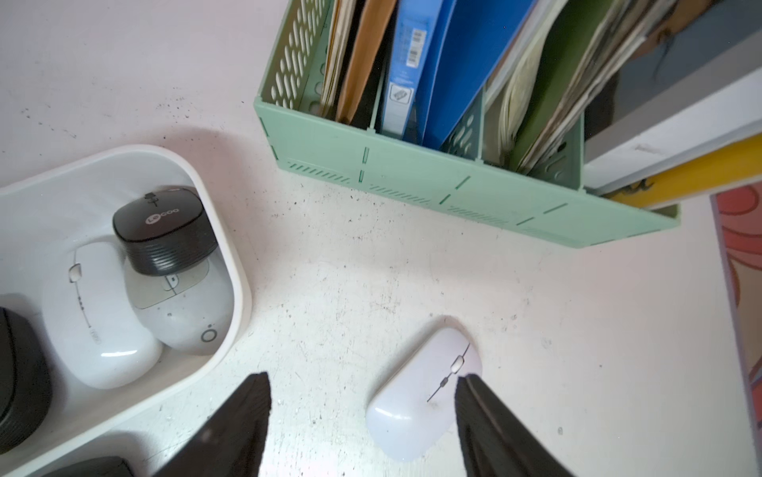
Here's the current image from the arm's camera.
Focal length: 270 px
Sliding the white mouse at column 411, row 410 over to the white storage box at column 59, row 207 would move it in the image in this vertical direction: up.
Vertical direction in the photo, the mint-green file organizer at column 543, row 206 to the white mouse: down.
To reach the white mouse, the white storage box at column 59, row 207 would have to move horizontally in the image, toward the right.
To place the white storage box at column 59, row 207 at the mint-green file organizer at column 543, row 206, the robot would have to move it horizontally to the right in the image.
